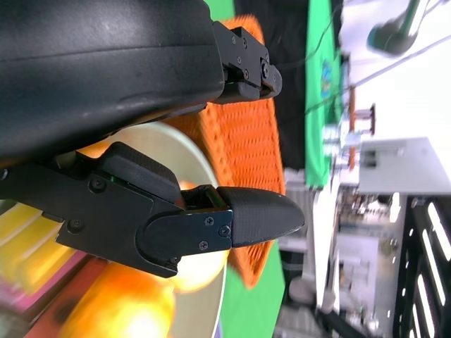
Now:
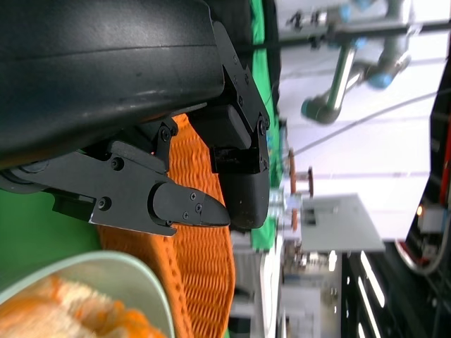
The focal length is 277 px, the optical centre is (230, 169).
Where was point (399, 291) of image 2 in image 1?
out of view
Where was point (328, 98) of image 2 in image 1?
[401, 23]
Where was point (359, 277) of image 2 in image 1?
[424, 229]
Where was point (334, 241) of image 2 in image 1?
[396, 184]
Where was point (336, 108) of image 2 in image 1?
[411, 34]
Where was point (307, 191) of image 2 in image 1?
[368, 130]
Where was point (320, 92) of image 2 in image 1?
[393, 16]
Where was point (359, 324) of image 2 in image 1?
[419, 274]
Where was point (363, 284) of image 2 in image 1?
[429, 236]
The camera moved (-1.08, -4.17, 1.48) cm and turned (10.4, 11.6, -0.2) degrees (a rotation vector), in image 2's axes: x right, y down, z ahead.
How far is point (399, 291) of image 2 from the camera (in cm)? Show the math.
Match in image 1: out of view, so can't triangulate
Depth ≈ 453.3 cm
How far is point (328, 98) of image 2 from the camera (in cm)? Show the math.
Match in image 1: (401, 23)
Lens distortion: small
With the camera's turn undone = (401, 23) rotated by (-10.4, -11.6, 0.2) degrees = (323, 93)
Disparity in x = 323 - 328 = -5 px, too small to triangulate
Depth ≈ 141.6 cm
